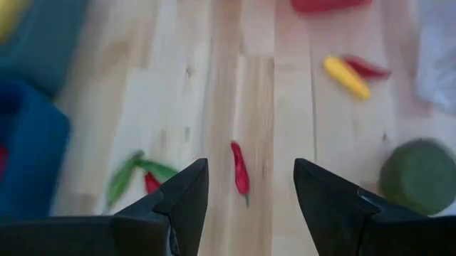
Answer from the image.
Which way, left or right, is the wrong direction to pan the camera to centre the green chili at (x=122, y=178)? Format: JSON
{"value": "right"}
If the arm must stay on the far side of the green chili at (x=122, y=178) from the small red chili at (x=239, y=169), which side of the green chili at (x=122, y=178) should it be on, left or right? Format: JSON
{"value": "left"}
